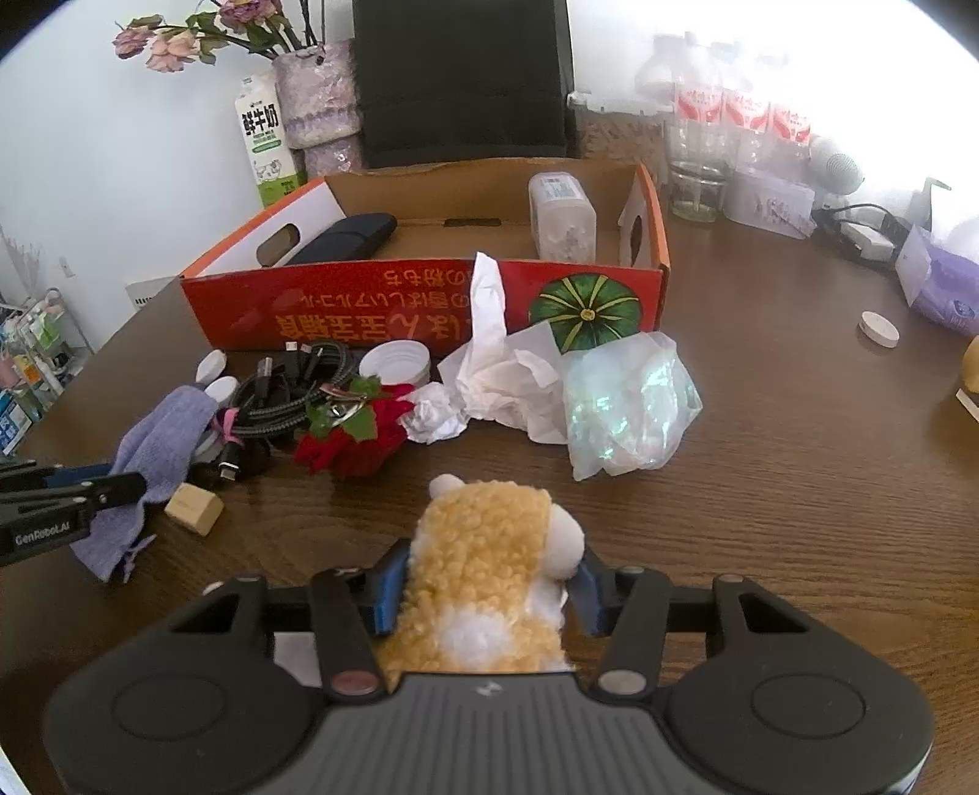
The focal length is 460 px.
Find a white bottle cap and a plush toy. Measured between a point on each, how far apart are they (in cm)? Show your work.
White bottle cap: at (399, 360), depth: about 25.4 cm
Plush toy: at (494, 550), depth: about 11.2 cm
Difference across the image: about 9.1 cm
Depth difference = 25.4 - 11.2 = 14.2 cm
Distance = sqrt(difference across the image^2 + depth difference^2) = sqrt(9.1^2 + 14.2^2) = 16.9 cm
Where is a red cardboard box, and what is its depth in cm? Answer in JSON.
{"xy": [453, 211], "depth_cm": 41.9}
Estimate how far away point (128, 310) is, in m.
1.04
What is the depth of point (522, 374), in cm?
21.5
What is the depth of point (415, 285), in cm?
23.3
